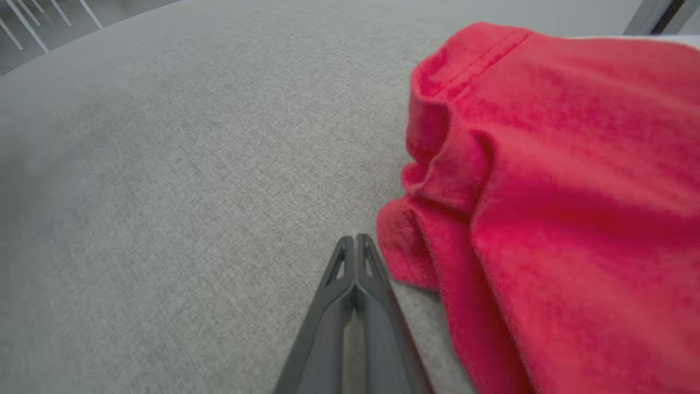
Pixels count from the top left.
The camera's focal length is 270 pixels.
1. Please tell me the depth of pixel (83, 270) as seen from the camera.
5.0 inches
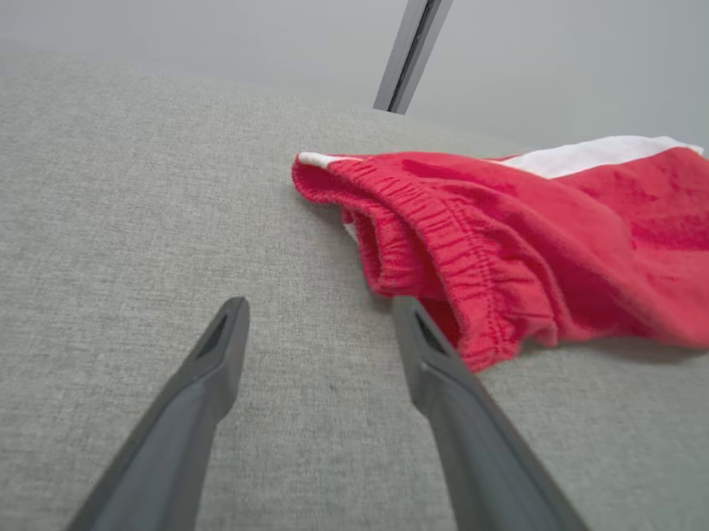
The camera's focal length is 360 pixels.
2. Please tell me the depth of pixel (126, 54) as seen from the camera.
22.3 inches
